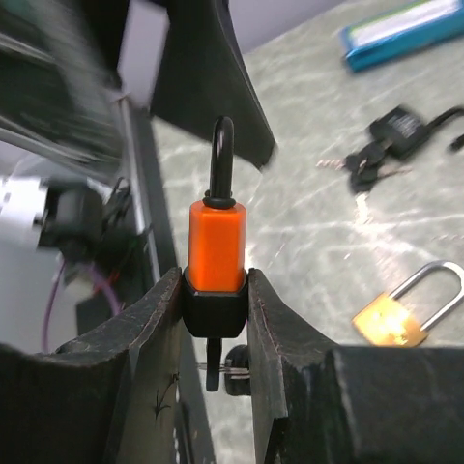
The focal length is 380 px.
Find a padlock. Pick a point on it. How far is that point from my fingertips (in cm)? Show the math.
Where the fingertips would meet: at (215, 277), depth ≈ 14.9 cm
Padlock: at (384, 323), depth ≈ 37.1 cm
Ahead = object depth - fingertip depth = 37.1 - 14.9 = 22.2 cm
Right of the fingertips ≈ 15.7 cm
Down from the fingertips ≈ 7.3 cm
Distance = sqrt(ahead^2 + right^2 + down^2) = sqrt(22.2^2 + 15.7^2 + 7.3^2) = 28.2 cm
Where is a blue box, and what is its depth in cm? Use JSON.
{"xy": [422, 23], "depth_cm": 45.8}
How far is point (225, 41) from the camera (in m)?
0.17
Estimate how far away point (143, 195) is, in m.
0.58
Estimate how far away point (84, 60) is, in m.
0.09
